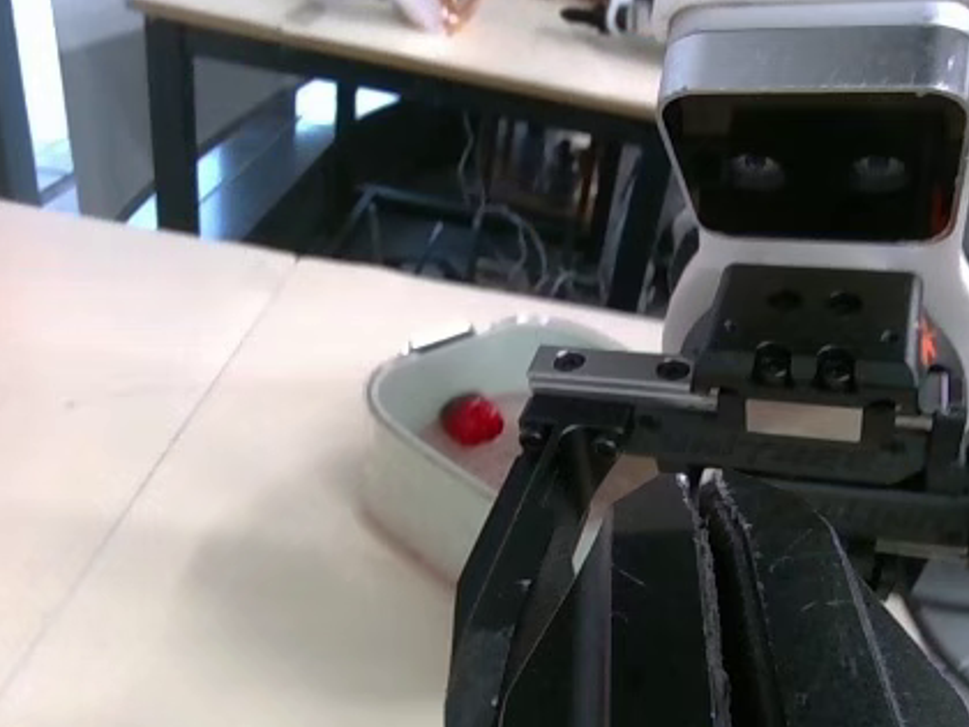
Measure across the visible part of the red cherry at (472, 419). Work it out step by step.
Actual size: about 2.8 cm
Edges: (445, 428), (498, 411)
Size in pixels = sqrt((498 - 445)^2 + (428 - 411)^2) = 56 px
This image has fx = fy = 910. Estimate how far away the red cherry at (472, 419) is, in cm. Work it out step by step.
Depth = focal length * actual size / size in pixels = 910 * 2.8 / 56 = 45.5 cm
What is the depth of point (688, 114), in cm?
11.7
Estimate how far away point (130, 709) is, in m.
0.336
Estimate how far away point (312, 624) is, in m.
0.385
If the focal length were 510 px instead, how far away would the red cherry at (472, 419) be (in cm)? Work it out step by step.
Depth = focal length * actual size / size in pixels = 510 * 2.8 / 56 = 25.5 cm
